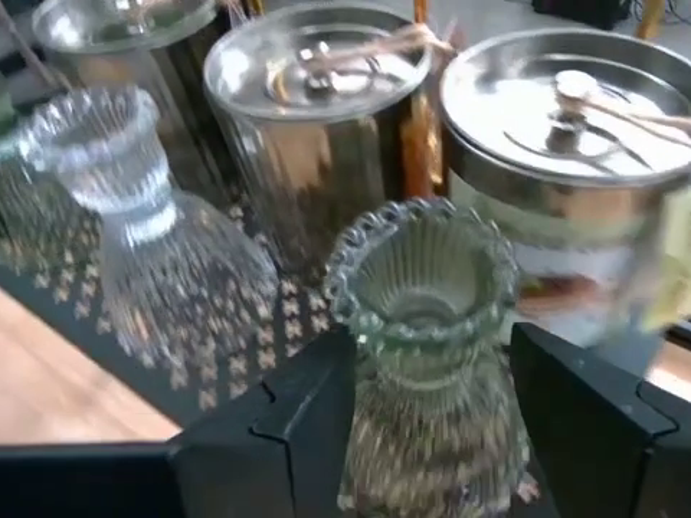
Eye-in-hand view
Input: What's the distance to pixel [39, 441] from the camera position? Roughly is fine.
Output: 34 cm
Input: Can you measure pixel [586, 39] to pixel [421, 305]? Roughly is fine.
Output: 10 cm
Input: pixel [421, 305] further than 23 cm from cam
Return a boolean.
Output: false
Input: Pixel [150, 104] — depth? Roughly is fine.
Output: 15 cm
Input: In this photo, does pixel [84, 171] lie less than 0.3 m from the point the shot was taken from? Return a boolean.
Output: true
